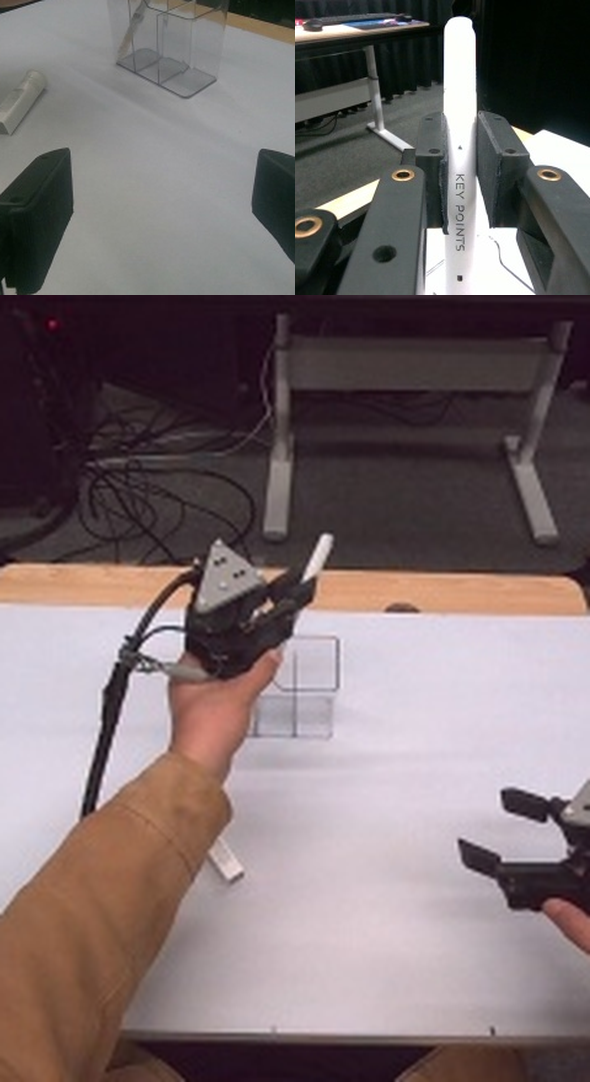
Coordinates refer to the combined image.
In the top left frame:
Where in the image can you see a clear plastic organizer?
(174, 45)

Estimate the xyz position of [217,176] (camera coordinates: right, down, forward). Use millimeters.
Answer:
(57, 24, 236)

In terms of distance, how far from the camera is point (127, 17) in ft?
1.023

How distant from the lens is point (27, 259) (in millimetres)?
65

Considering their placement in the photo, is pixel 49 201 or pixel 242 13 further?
pixel 242 13

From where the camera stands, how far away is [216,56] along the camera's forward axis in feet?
1.024

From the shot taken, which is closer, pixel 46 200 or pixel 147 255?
pixel 46 200

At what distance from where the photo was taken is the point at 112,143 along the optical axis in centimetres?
26.9

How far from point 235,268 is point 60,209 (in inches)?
5.51

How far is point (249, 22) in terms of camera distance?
50.3 cm

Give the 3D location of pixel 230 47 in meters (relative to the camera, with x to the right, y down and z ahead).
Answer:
(0.115, -0.139, 0.402)

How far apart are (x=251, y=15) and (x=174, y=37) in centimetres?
179.4

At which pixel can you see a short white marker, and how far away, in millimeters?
(17, 102), 286 millimeters

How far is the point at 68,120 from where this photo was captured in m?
0.296

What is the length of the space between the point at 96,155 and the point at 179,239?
0.107 m

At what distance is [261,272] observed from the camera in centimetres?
18.0

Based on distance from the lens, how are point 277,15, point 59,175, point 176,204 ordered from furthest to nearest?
point 277,15 → point 176,204 → point 59,175

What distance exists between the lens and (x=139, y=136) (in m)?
0.275

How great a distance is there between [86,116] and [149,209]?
0.436 feet
